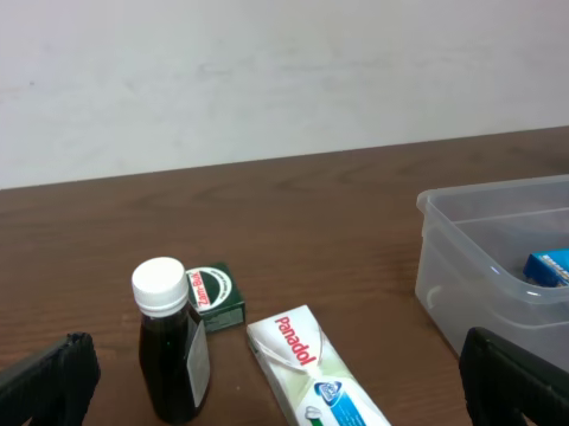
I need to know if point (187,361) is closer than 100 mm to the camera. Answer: no
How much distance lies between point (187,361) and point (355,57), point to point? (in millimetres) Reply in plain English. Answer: Somewhere around 515 mm.
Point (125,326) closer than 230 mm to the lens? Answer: no
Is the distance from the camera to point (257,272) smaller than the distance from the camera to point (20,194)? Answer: yes
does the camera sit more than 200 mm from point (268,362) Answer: yes
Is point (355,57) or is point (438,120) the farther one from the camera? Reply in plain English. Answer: Point (438,120) is further.
